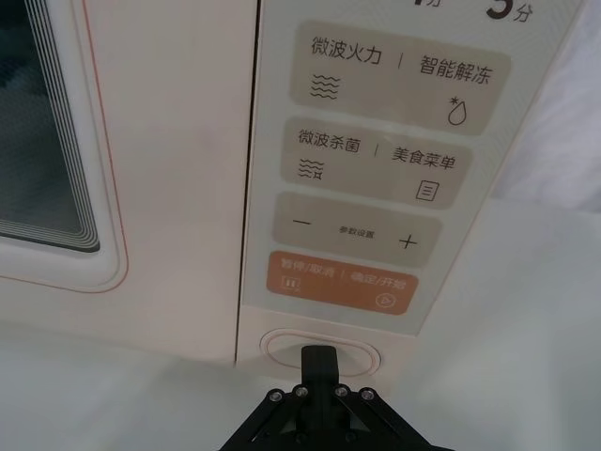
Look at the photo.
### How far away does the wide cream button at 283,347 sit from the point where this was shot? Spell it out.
seventeen centimetres

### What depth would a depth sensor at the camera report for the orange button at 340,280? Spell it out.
fifteen centimetres

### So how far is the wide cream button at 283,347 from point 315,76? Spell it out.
twelve centimetres

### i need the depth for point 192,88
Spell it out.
eleven centimetres

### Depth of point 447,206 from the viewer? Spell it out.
twelve centimetres

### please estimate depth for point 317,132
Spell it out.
eleven centimetres

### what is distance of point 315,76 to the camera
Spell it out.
ten centimetres

